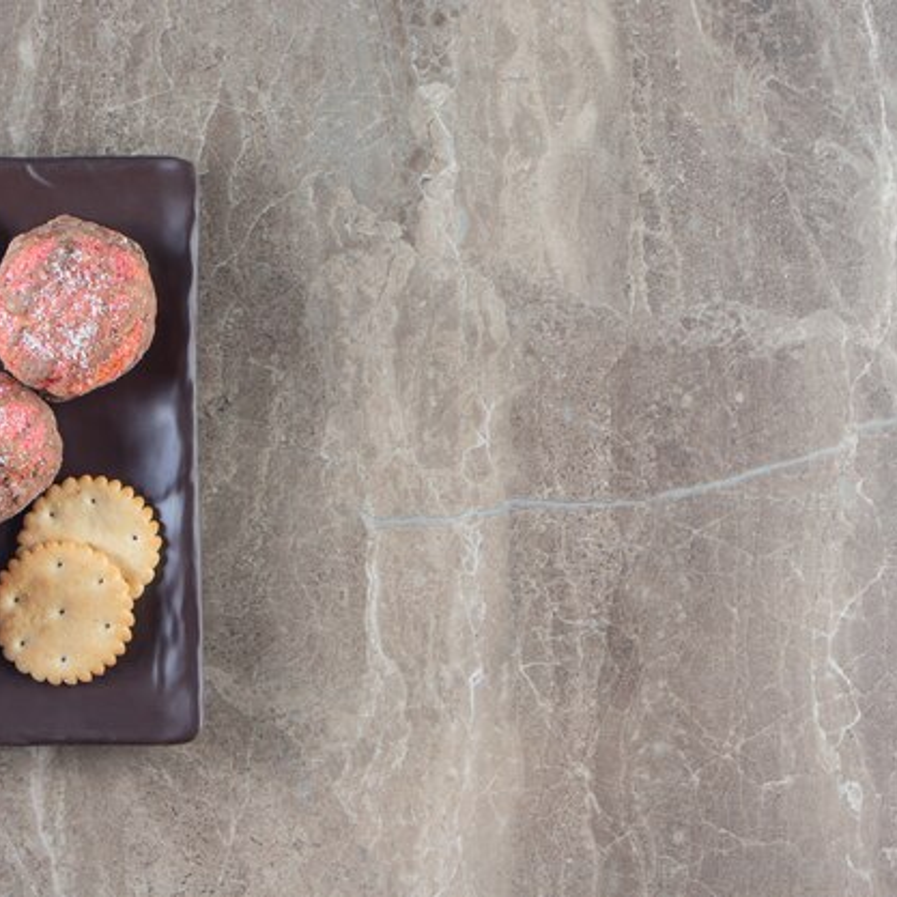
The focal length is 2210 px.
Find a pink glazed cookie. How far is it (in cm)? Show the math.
Location: (72, 306)
Opposite edges: (46, 392), (97, 224)
Span in pixels = √((97 - 46)² + (392 - 224)²) = 176 px
Actual span ≈ 6.6 cm
Distance from the camera = focal length · actual span / span in pixels = 2210 · 6.6 / 176 = 82.9 cm
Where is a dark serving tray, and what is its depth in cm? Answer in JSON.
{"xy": [89, 433], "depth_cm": 86.8}
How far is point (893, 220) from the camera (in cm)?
94.8
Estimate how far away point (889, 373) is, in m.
0.945
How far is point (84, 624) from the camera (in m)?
0.860
